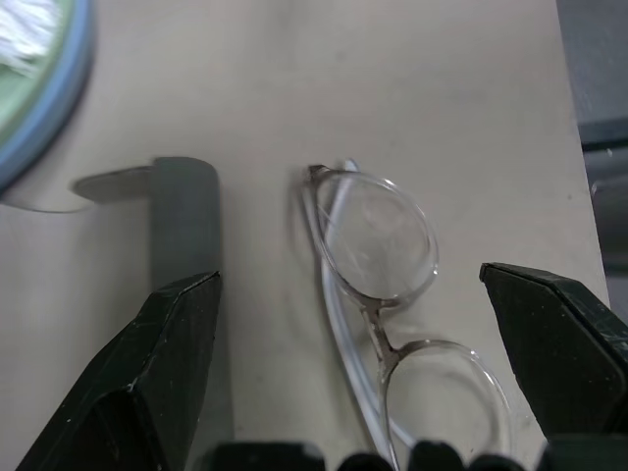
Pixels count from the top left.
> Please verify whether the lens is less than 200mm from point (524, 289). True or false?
True.
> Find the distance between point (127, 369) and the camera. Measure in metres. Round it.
0.06m.
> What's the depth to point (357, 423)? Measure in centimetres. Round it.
13cm.
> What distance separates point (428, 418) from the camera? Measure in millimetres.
125mm.
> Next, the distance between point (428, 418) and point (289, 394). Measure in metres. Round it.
0.05m.
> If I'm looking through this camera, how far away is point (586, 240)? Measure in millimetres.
133mm.
